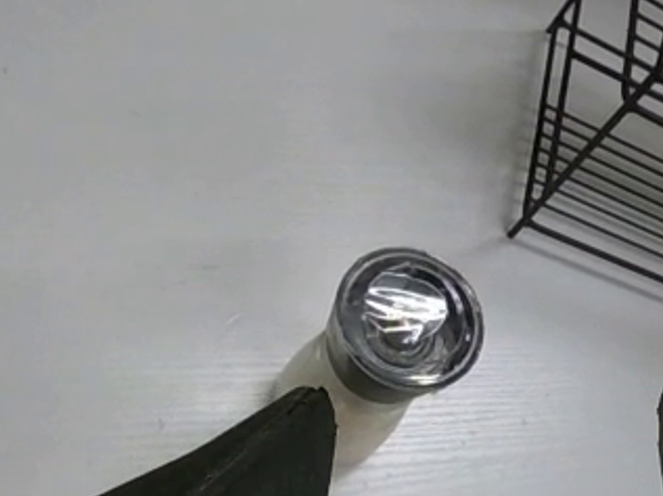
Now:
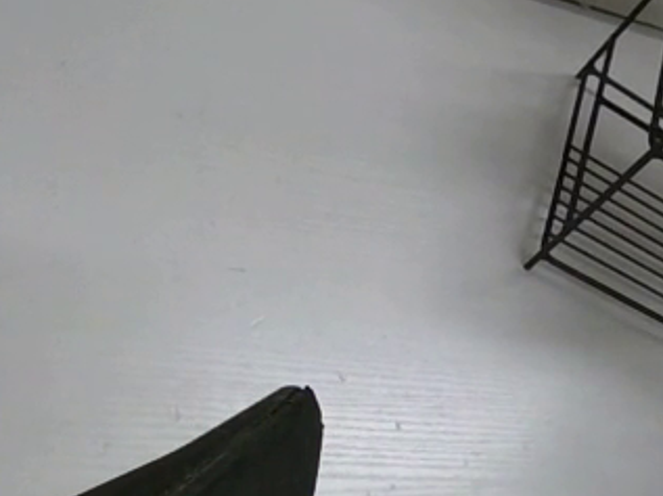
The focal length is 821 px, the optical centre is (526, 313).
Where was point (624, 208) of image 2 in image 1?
[605, 164]
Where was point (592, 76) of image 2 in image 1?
[563, 29]
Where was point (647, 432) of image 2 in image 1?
[647, 393]
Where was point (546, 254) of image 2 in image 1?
[529, 220]
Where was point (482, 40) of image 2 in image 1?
[444, 3]
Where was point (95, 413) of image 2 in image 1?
[73, 429]
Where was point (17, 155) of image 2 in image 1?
out of view
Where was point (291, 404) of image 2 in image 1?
on the gripper
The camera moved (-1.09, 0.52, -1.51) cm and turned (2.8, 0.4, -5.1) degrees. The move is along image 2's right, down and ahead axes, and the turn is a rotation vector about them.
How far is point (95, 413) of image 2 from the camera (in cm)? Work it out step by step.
In image 1: (73, 429)
Lens distortion: small
With the camera's turn undone = (73, 429) rotated by (-2.8, -0.4, 5.1) degrees = (52, 429)
Shift in x = 52 − 95 = -43 px
Pixels from centre = 52 − 526 = -474 px
Depth = (focal length × move right − pixels from centre × move ahead) ÷ shift = (821 × (-1.09) − (-474) × (-1.51)) ÷ (-43) = (-894.89 − 715.74) ÷ (-43) = -1610.63 ÷ (-43) = 37.5 cm
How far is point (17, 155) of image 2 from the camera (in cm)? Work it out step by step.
In image 1: out of view, so can't triangulate
Depth by eye ≈ 41.0 cm
